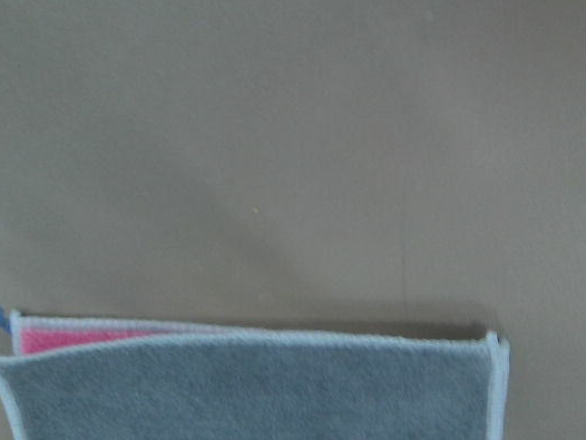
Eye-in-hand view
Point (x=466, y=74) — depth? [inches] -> 8.1 inches.
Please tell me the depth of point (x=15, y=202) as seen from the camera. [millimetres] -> 252 millimetres.
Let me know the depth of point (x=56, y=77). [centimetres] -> 22.9 centimetres.
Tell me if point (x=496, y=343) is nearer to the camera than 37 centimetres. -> Yes.
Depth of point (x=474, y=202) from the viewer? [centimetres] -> 22.2 centimetres.
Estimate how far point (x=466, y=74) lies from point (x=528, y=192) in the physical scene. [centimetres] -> 5.8 centimetres.
